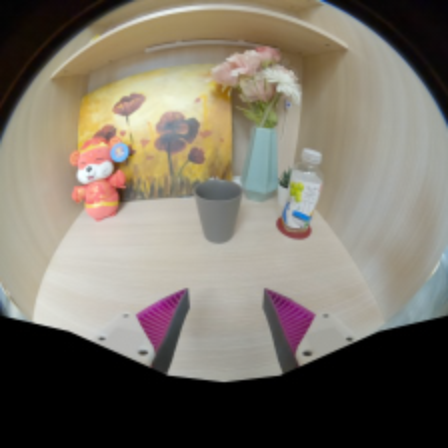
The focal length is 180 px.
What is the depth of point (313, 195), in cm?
30.9
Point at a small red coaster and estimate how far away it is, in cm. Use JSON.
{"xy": [295, 235], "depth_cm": 36.5}
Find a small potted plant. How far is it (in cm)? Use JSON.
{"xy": [283, 181], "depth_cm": 44.1}
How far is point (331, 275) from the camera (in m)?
0.282
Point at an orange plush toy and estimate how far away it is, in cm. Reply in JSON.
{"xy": [95, 159], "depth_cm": 32.3}
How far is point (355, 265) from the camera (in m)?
0.296
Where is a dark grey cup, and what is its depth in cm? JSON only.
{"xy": [219, 205], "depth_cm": 27.9}
